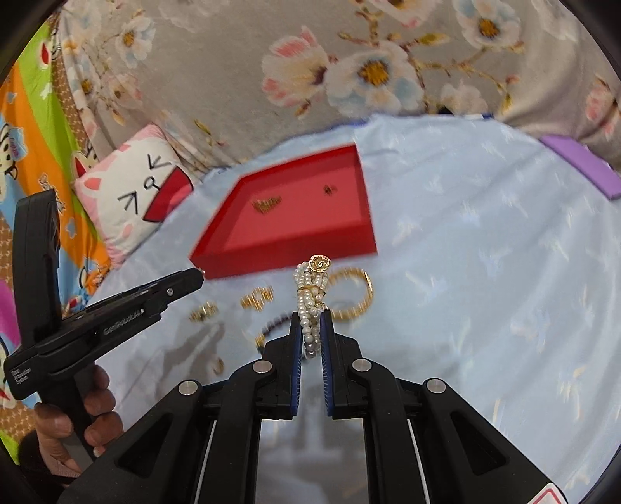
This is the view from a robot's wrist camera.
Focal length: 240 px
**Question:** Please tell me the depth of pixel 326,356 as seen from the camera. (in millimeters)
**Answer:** 82 millimeters.

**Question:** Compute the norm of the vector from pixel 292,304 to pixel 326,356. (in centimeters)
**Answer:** 17.3 centimeters.

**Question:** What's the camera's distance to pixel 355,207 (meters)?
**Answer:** 0.336 meters.

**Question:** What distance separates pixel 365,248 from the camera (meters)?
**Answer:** 0.259 meters.

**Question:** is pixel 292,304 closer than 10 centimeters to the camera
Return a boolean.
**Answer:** False

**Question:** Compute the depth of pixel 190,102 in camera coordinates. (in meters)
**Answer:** 0.491 meters.

